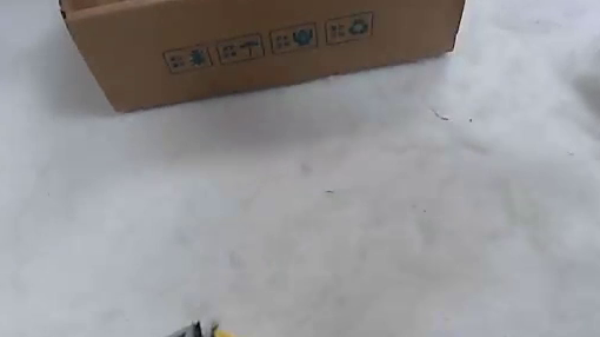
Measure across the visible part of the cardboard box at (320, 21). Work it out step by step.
Physical span ≈ 17.5 cm
Edges: (73, 37), (461, 12)
Apparent span = √((461 - 73)² + (37 - 12)²) = 389 px
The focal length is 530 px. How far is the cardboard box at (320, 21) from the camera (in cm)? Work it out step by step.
Depth = focal length × physical span / apparent span = 530 × 17.5 / 389 = 23.8 cm
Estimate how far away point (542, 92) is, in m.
0.227
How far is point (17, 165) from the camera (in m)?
0.282
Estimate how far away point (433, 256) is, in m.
0.201
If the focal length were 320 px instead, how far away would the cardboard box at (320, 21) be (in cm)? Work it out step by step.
Depth = focal length × physical span / apparent span = 320 × 17.5 / 389 = 14.4 cm
